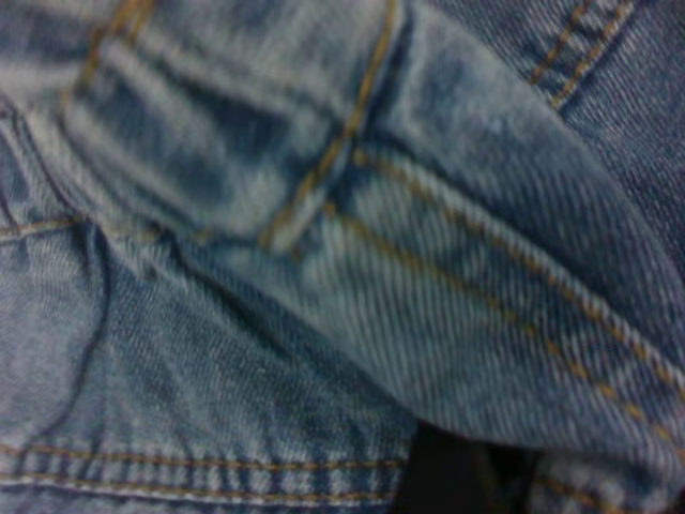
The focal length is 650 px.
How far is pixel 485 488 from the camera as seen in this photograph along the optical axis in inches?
3.40

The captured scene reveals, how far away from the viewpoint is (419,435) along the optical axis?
0.100 meters

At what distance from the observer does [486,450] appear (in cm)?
9.7

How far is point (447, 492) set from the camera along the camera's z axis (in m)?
0.085

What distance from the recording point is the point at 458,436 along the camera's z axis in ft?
0.324

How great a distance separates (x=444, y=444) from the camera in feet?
0.319

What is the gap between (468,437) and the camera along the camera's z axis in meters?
0.098

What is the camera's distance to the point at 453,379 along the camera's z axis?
0.328 feet

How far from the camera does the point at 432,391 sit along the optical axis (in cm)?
10.1
